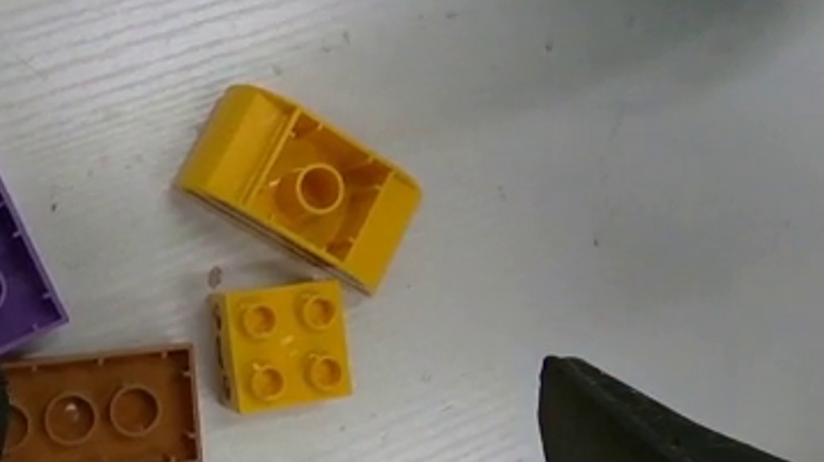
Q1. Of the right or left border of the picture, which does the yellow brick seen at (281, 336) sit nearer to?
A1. Left

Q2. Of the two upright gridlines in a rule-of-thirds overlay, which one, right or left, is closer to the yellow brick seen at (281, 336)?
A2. Left

